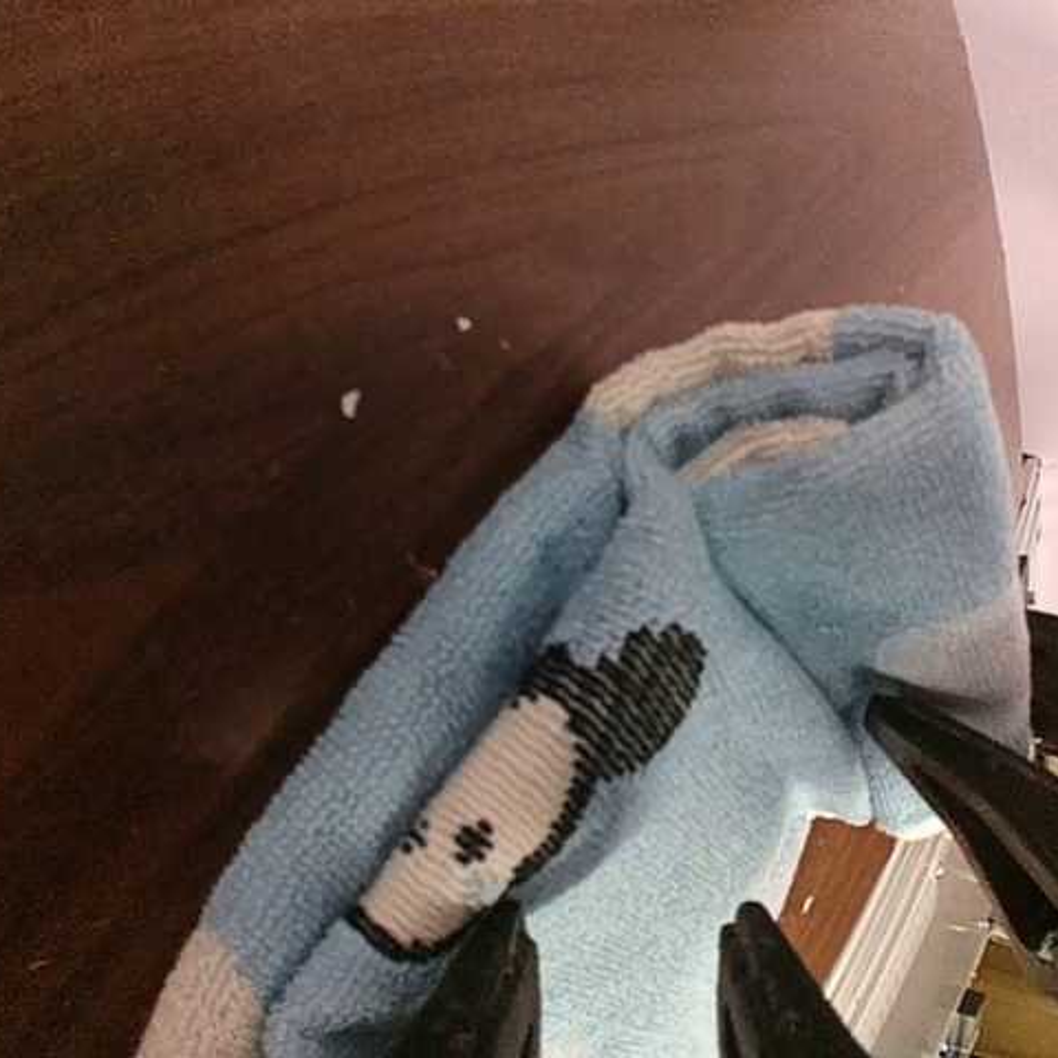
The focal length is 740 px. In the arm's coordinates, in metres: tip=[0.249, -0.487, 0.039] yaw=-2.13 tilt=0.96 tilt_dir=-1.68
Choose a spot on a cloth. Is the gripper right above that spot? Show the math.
Cloth: pixel (607, 726)
Spot straight below the gripper: (569, 908)
Gap right in the image ≈ 0.000 m
Gap up in the image ≈ 0.031 m
Image right, in the arm's axes = (cos(yaw), sin(yaw)) = (cos(-2.13), sin(-2.13)) = (-0.531, -0.848)
Image up, in the arm's axes = (-sin(yaw), cos(yaw)) = (0.848, -0.531)
Move = gap right · image right + gap up · image up = 0.000 · (-0.531, -0.848) + 0.031 · (0.848, -0.531) = (0.026, -0.016) m
Target = tip + move = (0.249, -0.487) + (0.026, -0.016) = (0.275, -0.503) m
Distance to move = √(0.026² + (-0.016)²) = 0.031 m
Lined up (within 0.02 m)? 0.031 ≥ 0.02, so no
